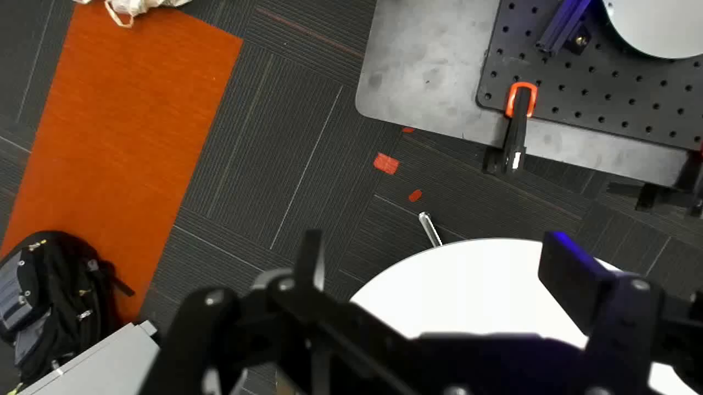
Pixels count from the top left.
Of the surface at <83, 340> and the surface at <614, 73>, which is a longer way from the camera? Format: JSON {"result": "surface at <83, 340>"}
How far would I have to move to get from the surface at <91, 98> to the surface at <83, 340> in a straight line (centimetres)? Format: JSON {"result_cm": 73.9}
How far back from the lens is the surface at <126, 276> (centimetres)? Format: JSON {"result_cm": 133.7}
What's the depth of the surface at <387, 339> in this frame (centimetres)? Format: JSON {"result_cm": 8.5}
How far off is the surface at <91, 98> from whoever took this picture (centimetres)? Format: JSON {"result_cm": 127.3}
